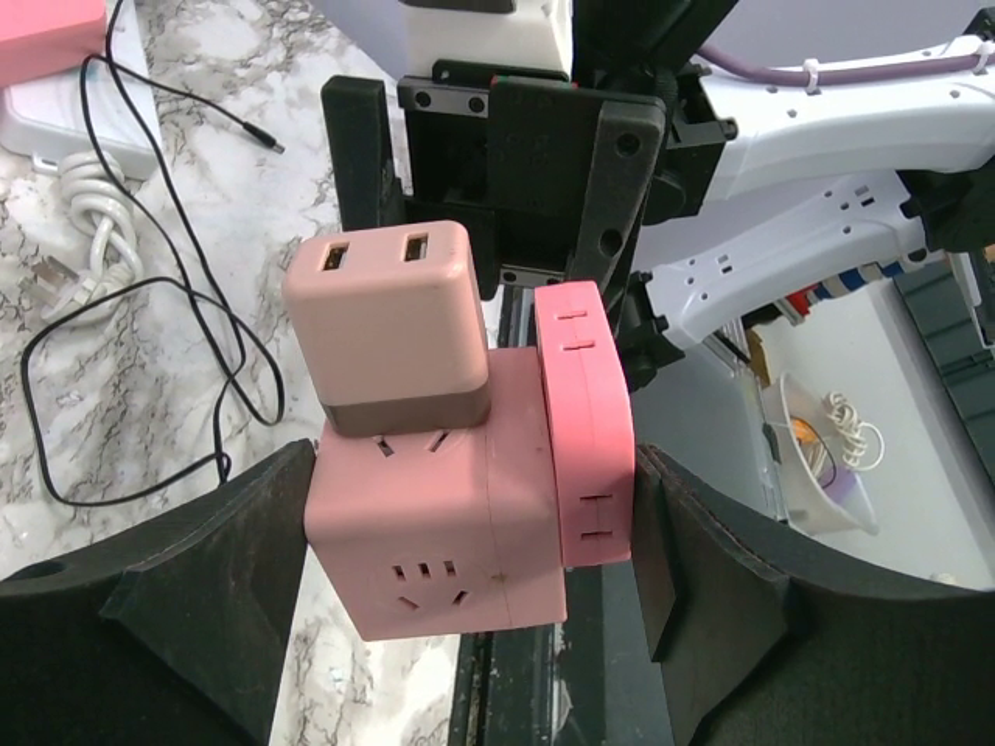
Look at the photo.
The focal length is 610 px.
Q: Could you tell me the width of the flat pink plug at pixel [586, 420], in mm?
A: Probably around 17 millimeters.
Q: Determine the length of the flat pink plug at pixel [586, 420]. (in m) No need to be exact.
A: Around 0.07 meters, longest side.
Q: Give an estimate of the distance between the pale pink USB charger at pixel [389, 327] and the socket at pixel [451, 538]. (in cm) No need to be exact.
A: Around 5 centimeters, point to point.
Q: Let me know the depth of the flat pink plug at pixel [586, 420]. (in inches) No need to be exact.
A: The camera is 5 inches from the flat pink plug at pixel [586, 420].
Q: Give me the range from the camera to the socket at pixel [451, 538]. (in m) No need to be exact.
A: It's 0.14 meters away.
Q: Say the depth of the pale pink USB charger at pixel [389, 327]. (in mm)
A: About 120 millimeters.
